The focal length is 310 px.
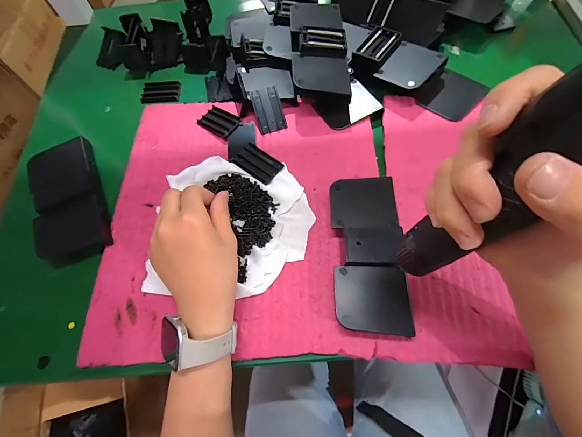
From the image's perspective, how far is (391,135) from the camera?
391 millimetres

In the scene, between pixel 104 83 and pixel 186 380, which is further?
pixel 104 83

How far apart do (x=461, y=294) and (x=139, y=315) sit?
325 mm

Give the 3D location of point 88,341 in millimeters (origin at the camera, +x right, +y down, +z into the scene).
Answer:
(-204, 124, 311)

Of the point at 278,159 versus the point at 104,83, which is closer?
the point at 278,159

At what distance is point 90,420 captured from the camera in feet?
2.781

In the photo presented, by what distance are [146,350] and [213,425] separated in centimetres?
9.9

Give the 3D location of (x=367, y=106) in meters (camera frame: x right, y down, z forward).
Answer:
(0.100, -0.147, 0.405)

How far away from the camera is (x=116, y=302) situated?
12.84 inches

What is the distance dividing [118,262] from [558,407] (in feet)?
1.406

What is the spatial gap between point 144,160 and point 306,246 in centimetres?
23.5

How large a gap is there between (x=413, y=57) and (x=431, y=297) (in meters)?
0.299

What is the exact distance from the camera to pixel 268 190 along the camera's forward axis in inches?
14.17

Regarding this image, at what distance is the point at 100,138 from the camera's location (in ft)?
1.649

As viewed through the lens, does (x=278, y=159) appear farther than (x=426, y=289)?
Yes

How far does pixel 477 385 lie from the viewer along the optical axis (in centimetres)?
81.2

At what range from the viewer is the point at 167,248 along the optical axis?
26.0 cm

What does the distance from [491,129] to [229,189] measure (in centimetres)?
27.4

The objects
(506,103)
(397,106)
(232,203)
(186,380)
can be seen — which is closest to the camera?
(506,103)

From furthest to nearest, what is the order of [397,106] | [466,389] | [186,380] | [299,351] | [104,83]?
[466,389]
[104,83]
[397,106]
[299,351]
[186,380]

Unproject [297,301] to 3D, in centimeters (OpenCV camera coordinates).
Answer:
(0.6, 8.4, 31.5)

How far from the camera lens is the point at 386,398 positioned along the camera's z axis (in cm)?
47.8

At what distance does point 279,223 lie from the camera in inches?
13.64
